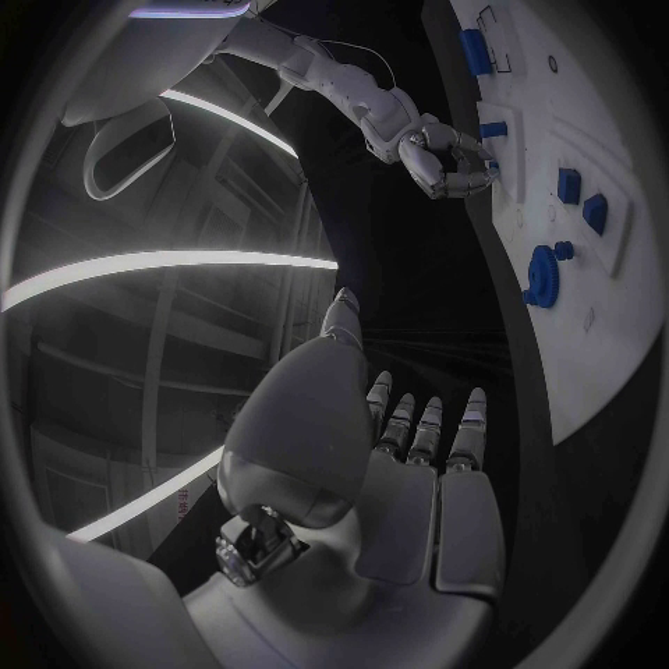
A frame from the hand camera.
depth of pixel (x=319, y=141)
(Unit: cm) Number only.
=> 107.3
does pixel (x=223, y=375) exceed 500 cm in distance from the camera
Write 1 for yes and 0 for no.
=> 0
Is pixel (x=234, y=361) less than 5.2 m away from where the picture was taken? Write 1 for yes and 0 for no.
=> 1
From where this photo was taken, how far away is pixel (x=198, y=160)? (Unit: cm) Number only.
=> 156.7
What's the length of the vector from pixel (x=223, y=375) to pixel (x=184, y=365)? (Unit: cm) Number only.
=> 50.8
